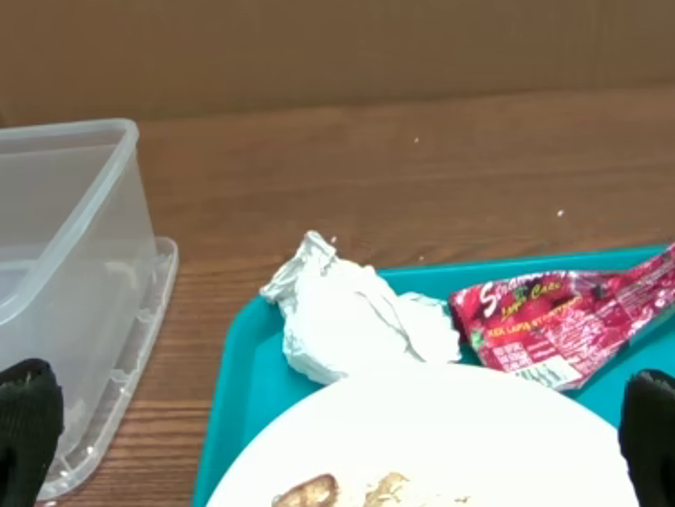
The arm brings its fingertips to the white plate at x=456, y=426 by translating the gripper 5.0 cm to the right, 13.6 cm down and 11.3 cm forward.
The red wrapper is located 23.6 cm from the end effector's fingertips.
